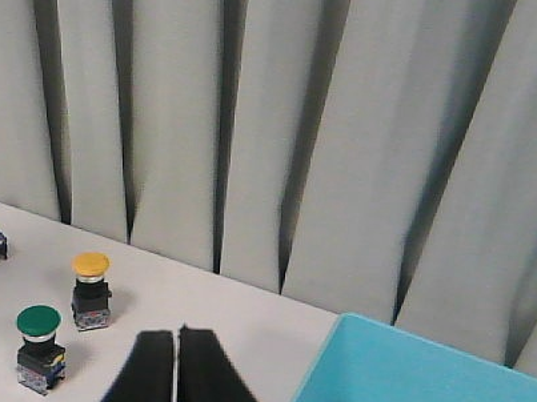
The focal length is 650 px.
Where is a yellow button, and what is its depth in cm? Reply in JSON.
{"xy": [89, 264], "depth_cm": 65.9}
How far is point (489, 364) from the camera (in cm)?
52.2
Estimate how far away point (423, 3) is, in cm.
52.5
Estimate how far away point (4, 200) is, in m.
0.91
